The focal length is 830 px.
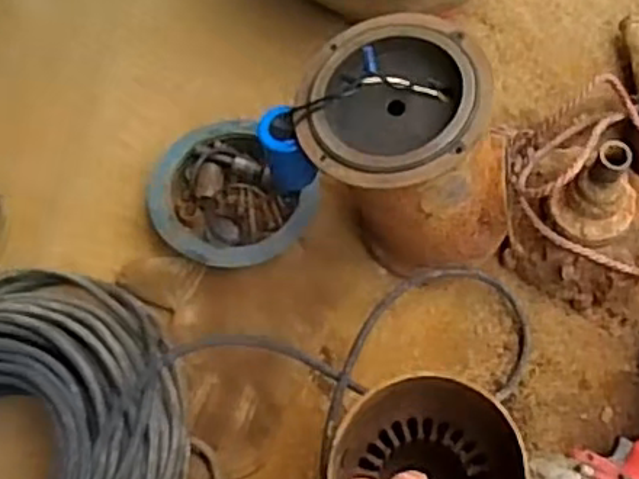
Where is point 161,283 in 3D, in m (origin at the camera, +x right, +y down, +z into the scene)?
(-0.143, 0.039, 0.794)

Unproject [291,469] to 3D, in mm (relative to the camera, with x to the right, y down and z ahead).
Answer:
(-21, 197, 739)

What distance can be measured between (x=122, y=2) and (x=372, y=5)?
0.970ft

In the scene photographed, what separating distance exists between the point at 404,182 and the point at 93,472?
31.1 cm

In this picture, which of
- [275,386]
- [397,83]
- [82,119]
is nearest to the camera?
[397,83]

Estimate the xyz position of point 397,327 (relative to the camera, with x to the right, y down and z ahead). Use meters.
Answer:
(0.074, 0.080, 0.775)

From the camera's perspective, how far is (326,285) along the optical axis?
79.2 centimetres

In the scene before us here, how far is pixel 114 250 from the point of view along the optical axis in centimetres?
81.0

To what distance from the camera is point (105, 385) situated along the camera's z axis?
2.235 ft

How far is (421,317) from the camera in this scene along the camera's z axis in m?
0.776

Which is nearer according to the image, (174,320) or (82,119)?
(174,320)

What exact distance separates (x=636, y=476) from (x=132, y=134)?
581mm

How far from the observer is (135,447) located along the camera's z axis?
2.166 ft

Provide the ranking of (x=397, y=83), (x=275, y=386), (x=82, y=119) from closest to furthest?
(x=397, y=83)
(x=275, y=386)
(x=82, y=119)

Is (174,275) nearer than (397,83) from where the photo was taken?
No

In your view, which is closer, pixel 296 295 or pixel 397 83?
pixel 397 83

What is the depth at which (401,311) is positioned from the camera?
0.779 m

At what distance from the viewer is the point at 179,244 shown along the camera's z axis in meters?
0.778

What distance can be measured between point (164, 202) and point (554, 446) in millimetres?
418

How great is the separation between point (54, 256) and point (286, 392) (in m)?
0.258

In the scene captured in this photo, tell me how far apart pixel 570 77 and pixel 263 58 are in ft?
1.105

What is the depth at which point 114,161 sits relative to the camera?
86.2 cm

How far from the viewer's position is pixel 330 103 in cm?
65.3
